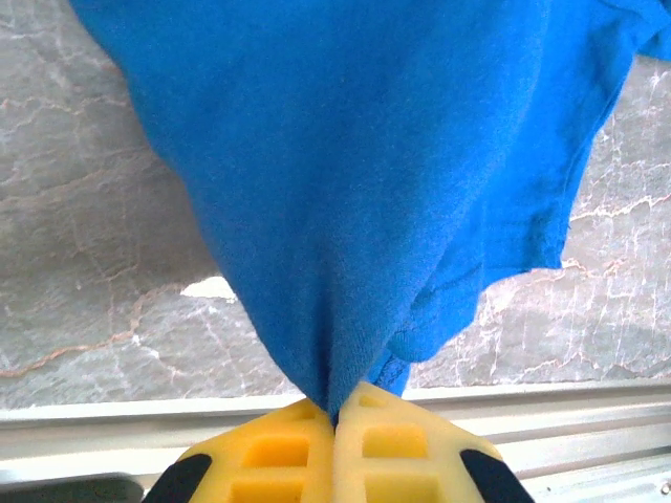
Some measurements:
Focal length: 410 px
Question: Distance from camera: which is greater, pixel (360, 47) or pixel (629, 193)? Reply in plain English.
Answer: Pixel (629, 193) is the more distant one.

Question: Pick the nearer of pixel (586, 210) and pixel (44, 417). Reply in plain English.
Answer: It's pixel (44, 417).

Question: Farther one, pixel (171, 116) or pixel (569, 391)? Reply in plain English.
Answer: I'd go with pixel (569, 391).

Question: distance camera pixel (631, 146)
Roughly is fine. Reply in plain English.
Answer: The depth is 193 mm.

